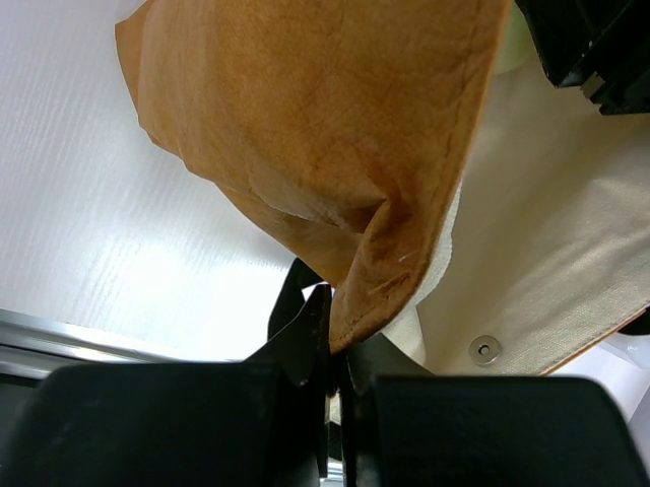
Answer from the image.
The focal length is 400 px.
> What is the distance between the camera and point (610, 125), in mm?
199 mm
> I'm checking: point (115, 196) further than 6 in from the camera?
Yes
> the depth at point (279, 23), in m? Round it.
0.09 m
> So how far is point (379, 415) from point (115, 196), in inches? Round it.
12 in
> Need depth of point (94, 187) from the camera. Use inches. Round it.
11 in
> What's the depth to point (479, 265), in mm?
202 mm
